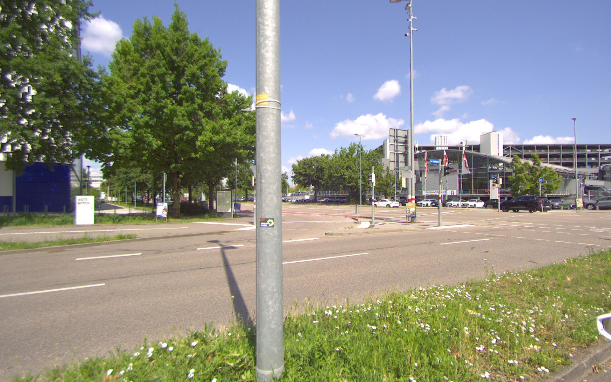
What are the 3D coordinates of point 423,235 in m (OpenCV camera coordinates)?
(4.26, 1.49, 11.59)

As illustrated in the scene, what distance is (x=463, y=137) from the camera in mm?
26977

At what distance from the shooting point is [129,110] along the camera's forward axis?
20778 mm

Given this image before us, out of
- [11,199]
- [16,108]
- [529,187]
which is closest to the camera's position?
[16,108]

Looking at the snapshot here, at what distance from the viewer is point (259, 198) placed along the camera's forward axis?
2.09 m

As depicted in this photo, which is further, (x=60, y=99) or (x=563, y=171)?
(x=563, y=171)

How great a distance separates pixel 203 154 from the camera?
23430 mm

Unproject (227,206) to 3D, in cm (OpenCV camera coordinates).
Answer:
(-677, 103, 2647)

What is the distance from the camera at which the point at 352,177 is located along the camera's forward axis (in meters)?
61.4

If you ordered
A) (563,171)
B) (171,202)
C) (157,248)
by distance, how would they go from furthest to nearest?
1. (563,171)
2. (171,202)
3. (157,248)

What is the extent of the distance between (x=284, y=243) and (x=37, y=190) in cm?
3235

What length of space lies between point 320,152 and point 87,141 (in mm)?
56473

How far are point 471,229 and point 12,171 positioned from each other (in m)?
31.7

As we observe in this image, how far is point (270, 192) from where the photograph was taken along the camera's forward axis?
2.15 metres

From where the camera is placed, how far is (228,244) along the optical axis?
9786 mm

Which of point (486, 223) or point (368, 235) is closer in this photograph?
point (368, 235)

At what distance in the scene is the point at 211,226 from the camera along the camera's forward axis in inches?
657

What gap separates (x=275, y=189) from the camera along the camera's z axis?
7.08 feet

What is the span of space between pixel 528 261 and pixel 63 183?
3810cm

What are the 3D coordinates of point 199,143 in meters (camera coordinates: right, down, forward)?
(-7.34, -3.26, 21.15)

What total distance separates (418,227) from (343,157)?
49396mm

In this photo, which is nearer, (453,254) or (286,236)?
(453,254)

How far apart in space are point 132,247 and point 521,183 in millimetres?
43626
